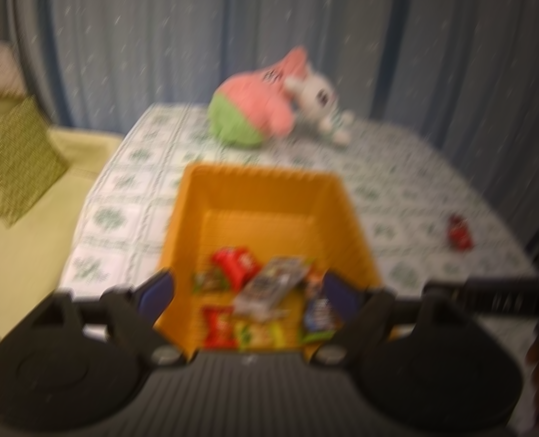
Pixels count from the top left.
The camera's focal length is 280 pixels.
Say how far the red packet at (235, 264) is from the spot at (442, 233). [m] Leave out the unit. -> 0.362
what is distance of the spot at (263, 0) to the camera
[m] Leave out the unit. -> 0.615
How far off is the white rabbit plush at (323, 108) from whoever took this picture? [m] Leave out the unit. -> 0.522
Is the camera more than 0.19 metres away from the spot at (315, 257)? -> yep
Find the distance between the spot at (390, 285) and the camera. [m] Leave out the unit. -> 0.333
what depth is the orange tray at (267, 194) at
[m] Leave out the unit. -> 0.384
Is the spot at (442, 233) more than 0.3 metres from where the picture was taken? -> yep
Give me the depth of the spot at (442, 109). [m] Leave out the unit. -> 0.790
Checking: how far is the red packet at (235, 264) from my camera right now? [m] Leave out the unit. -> 0.289
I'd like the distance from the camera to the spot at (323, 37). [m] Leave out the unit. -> 0.698
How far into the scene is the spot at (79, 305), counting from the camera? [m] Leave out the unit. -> 0.080
